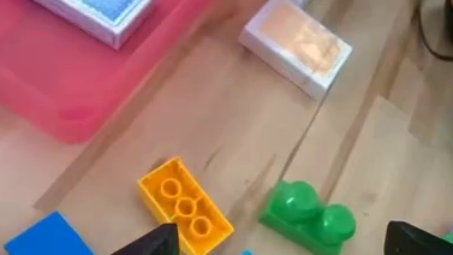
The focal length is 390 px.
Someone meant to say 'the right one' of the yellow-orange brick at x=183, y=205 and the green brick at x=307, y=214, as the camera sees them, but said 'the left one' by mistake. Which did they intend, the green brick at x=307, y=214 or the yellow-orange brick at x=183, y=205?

the green brick

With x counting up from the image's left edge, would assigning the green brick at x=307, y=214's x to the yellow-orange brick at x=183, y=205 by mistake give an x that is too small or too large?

too large

